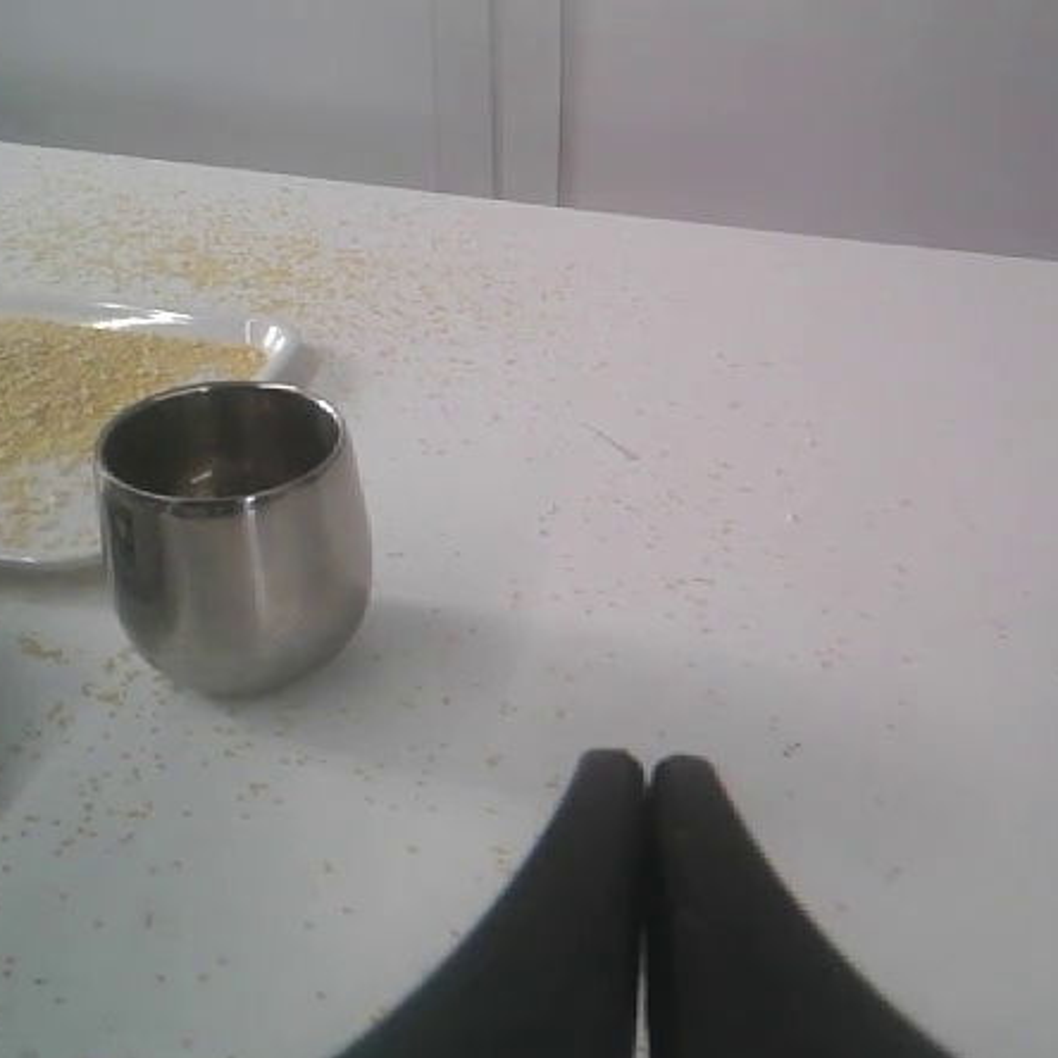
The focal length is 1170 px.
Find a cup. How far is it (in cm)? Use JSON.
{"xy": [234, 525], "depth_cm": 32.8}
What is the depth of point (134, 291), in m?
0.596
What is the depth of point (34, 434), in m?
0.473
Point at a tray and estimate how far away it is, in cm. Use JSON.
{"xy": [65, 542], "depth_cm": 42.0}
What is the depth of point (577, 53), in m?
1.003
